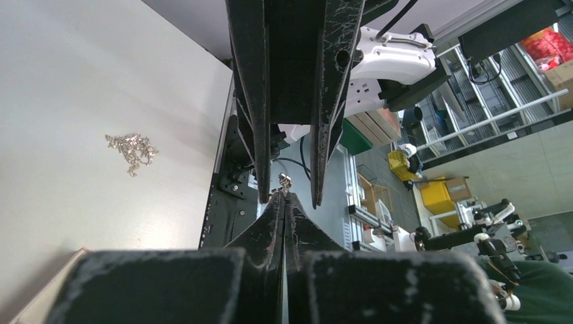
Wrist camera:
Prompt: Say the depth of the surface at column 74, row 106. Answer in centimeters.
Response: 43.4

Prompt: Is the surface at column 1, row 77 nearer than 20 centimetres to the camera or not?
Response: no

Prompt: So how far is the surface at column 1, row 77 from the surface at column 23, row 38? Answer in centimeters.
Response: 7.6

